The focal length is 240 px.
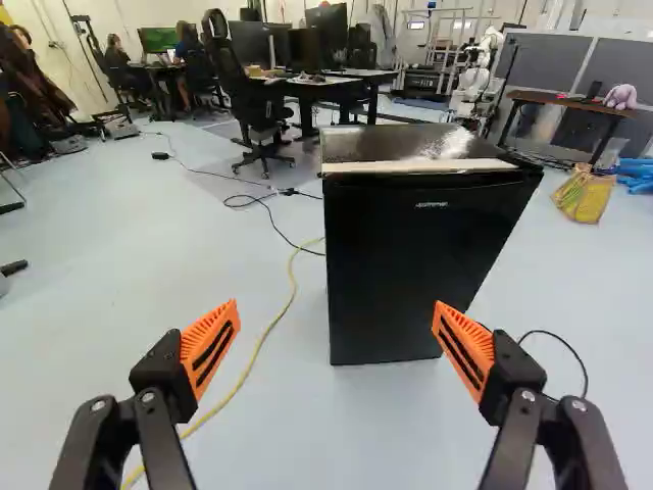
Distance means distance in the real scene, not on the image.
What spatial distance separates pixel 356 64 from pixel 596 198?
235.9 centimetres

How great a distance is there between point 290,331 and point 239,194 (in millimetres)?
1492

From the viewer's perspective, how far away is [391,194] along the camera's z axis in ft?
1.650

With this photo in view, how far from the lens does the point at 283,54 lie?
88.11 inches

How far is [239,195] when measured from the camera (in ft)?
6.878

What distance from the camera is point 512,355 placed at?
0.386 feet

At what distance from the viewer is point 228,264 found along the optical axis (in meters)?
1.419

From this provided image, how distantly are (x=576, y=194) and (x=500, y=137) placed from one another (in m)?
1.433

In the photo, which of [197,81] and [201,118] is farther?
[201,118]

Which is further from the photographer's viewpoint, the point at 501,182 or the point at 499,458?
the point at 501,182

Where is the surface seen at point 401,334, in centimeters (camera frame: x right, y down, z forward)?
(22.5, 27.8, 85.0)

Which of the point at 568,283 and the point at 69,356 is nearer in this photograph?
the point at 69,356

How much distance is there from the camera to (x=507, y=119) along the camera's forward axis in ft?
8.890

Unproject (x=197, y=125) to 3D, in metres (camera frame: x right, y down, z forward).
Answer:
(-2.384, -2.213, 4.118)

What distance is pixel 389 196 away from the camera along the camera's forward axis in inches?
19.91

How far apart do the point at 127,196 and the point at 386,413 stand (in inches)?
104.11

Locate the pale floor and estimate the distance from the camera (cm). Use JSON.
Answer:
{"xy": [123, 306], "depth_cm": 120.0}

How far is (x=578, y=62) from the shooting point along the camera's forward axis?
2.346m
